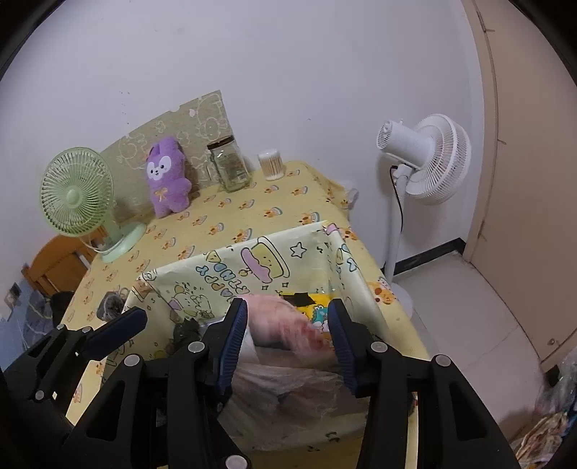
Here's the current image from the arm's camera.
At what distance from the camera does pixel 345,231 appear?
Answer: Approx. 32 centimetres
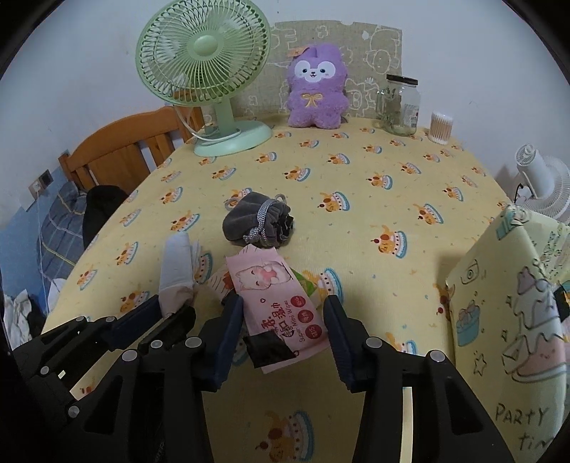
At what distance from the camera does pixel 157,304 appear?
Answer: Approx. 13 centimetres
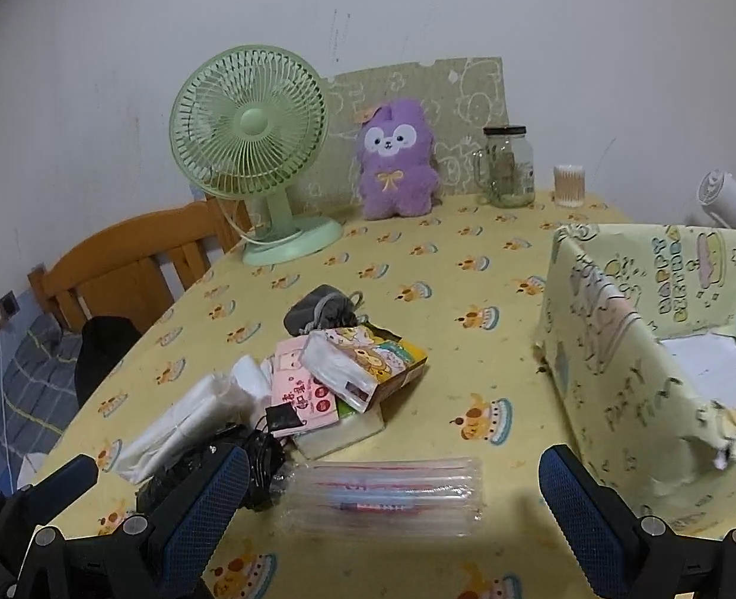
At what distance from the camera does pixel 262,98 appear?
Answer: Approx. 40 centimetres
